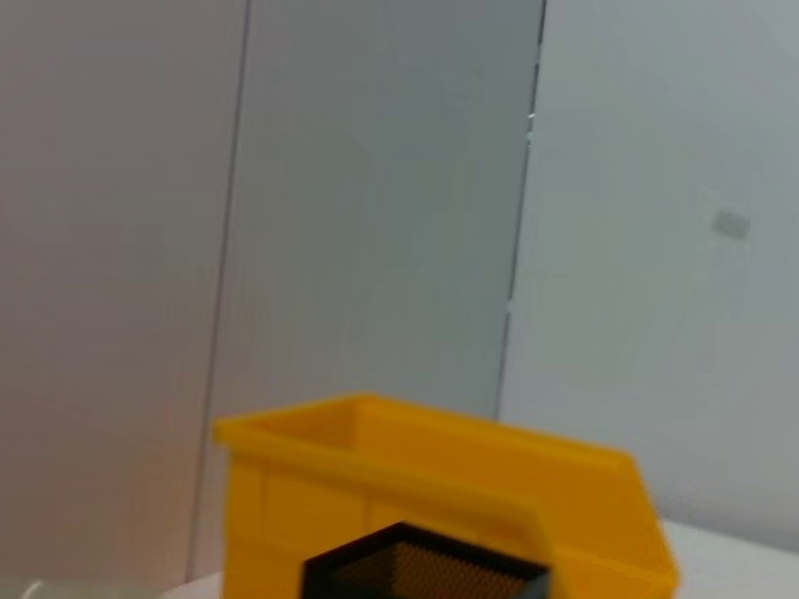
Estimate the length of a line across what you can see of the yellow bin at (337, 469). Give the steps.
Real span ~ 23.2 cm
Edges: (226, 518), (656, 518)
Apparent span = 656 - 226 = 430 px
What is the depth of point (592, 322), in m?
0.969
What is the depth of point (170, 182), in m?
0.564
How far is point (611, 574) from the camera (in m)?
0.568
